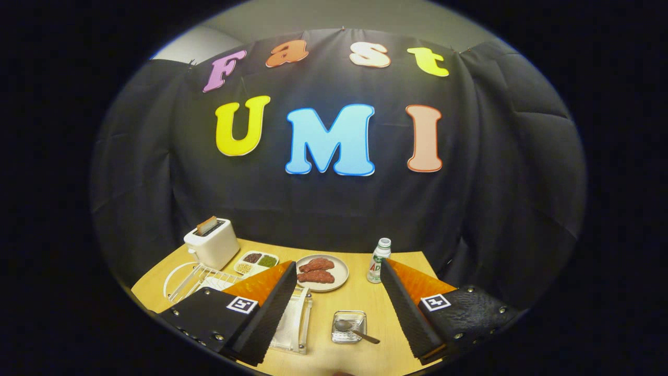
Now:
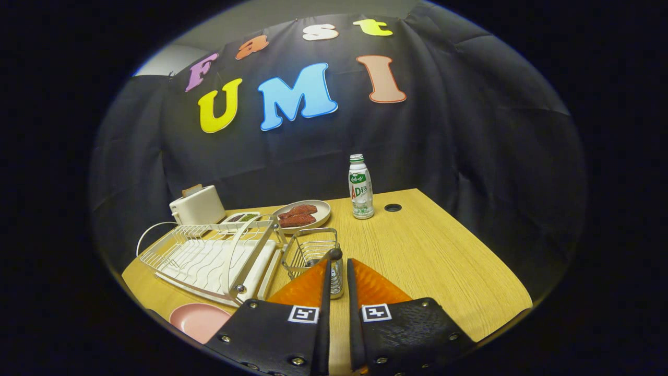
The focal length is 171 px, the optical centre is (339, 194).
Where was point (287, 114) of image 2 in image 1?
[317, 162]
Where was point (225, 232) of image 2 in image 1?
[247, 275]
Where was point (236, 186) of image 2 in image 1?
[250, 220]
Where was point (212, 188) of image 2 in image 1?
[228, 224]
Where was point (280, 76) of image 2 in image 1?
[316, 108]
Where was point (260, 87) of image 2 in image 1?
[290, 116]
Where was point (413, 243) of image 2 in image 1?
hidden
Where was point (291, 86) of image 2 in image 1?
[327, 128]
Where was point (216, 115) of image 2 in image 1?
[235, 136]
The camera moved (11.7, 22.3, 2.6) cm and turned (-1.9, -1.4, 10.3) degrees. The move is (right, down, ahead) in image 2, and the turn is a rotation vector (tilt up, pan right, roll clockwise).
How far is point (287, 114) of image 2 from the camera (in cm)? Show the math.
Same point in image 1: (317, 162)
Lens distortion: too large to triangulate
Estimated depth ≈ 58.9 cm
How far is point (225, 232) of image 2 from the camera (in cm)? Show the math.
Same point in image 1: (247, 275)
Lens distortion: too large to triangulate
Estimated depth ≈ 44.5 cm
